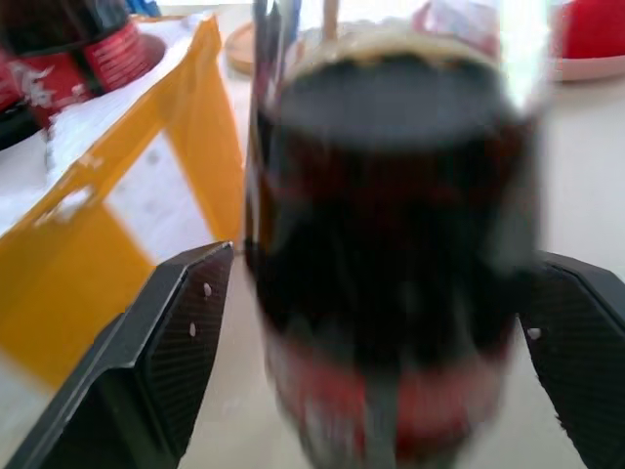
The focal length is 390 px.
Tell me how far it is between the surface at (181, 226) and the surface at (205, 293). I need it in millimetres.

79 mm

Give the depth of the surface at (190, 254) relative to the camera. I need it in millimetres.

85 mm

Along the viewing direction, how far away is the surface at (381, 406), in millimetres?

64 mm

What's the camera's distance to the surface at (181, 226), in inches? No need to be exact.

6 in

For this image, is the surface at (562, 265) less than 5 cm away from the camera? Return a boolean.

false

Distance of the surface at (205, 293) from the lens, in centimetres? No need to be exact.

8 cm

